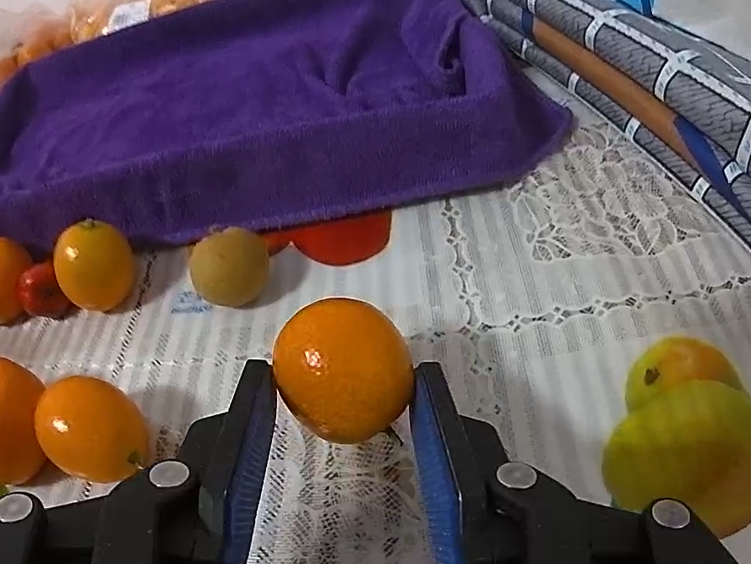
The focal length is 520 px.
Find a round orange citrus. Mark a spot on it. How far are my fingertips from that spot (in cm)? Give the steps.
Where the fingertips would meet: pixel (346, 388), depth ≈ 12.9 cm
Round orange citrus: pixel (340, 357), depth ≈ 10.6 cm
Forward = object depth - fingertip depth = 10.6 - 12.9 = -2.3 cm
Right of the fingertips ≈ -0.2 cm
Down from the fingertips ≈ -1.3 cm
Straight-line distance = √(forward² + right² + down²) = √((-2.3)² + (-0.2)² + (-1.3)²) = 2.6 cm
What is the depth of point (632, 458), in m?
0.113
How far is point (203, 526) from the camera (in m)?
0.067
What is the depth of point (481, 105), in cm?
17.8
